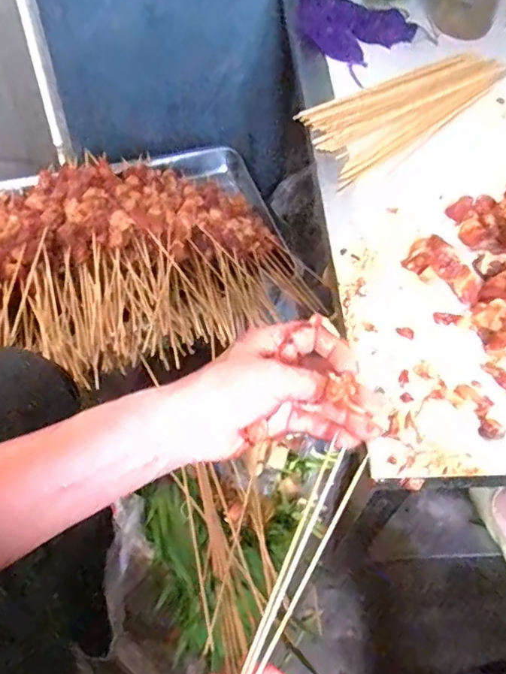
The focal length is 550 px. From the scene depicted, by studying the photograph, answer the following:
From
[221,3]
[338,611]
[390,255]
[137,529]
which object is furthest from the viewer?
[221,3]

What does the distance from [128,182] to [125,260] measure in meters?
0.11

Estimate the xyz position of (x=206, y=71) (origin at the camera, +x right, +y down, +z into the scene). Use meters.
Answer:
(-0.086, -0.491, 1.020)

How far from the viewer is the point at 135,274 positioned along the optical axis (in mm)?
667

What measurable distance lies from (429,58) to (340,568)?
0.71m

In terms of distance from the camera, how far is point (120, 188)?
27.24 inches

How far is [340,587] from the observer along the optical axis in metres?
0.79

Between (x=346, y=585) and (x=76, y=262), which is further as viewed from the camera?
(x=346, y=585)

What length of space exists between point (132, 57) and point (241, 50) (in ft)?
0.64

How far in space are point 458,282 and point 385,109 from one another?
273 millimetres

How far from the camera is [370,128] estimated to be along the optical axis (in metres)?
0.61

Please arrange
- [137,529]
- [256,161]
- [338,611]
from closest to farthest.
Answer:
1. [137,529]
2. [338,611]
3. [256,161]

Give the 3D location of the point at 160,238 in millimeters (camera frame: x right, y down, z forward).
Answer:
(-116, -123, 690)

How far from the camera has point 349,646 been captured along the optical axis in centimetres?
75.2

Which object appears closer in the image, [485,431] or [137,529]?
[485,431]

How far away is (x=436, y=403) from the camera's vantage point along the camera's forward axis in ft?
1.34

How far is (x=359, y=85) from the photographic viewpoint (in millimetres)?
667

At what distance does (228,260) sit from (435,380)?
0.36 m

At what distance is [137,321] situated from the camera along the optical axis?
2.140ft

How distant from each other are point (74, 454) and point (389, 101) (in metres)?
0.55

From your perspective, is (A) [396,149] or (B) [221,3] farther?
(B) [221,3]

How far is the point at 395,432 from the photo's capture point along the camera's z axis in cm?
39.2

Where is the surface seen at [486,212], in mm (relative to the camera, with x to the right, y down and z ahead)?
(221, -118, 519)
